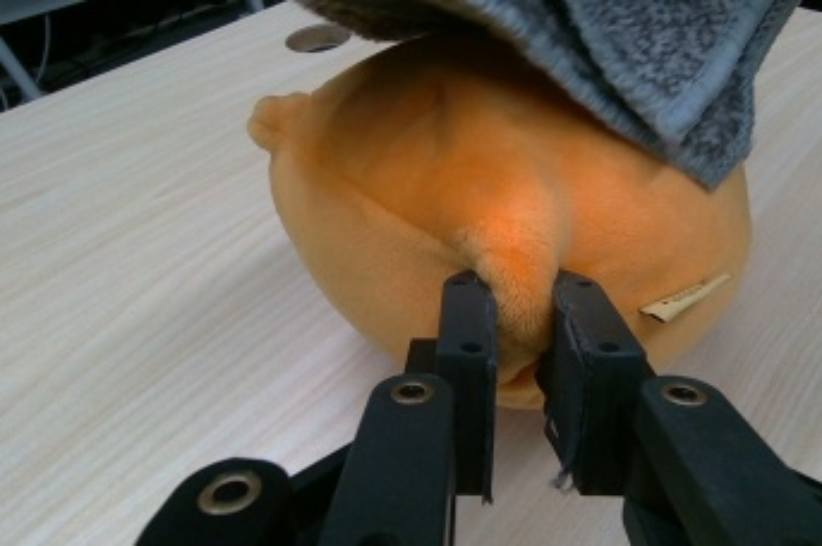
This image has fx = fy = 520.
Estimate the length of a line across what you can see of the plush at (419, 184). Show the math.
True span: about 14.8 cm
Opposite edges: (260, 102), (703, 332)
Apparent span = sqrt((703 - 260)^2 + (332 - 102)^2) = 499 px
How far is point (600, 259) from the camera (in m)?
0.11
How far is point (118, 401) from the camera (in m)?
0.19
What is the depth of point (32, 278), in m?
0.24
